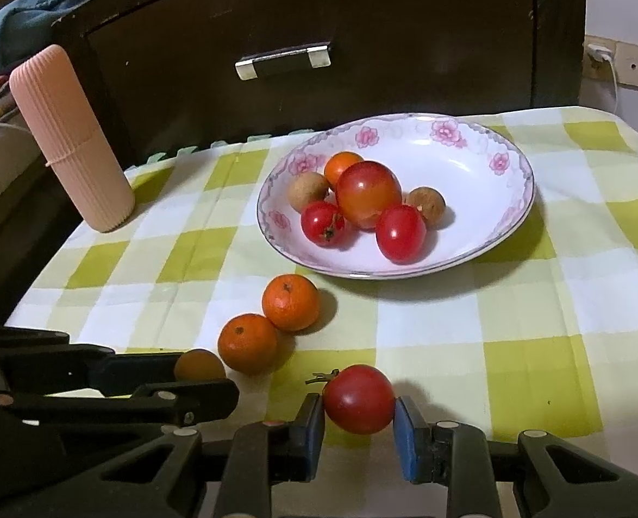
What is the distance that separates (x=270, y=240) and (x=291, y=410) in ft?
0.33

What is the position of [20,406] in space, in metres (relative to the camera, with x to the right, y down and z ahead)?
(-0.090, 0.039, 0.090)

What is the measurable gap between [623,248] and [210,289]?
0.910 feet

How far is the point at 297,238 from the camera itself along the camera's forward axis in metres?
0.26

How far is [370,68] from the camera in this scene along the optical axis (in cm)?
34.7

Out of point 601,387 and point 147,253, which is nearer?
point 601,387

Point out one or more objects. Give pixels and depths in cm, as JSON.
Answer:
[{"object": "tomato", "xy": [358, 398], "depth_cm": 13.4}]

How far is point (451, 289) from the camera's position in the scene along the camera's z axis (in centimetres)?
22.6

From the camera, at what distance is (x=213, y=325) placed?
250mm

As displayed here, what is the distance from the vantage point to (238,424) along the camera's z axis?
19.7cm

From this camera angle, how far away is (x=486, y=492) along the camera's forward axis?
0.196ft

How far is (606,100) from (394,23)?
1.936 ft

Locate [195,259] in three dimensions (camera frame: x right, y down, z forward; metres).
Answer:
(-0.094, -0.001, 0.301)

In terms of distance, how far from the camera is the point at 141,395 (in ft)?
0.42

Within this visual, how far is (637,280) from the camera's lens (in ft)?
0.61

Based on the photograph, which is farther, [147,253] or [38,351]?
[147,253]

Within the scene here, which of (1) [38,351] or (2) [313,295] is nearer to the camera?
(1) [38,351]
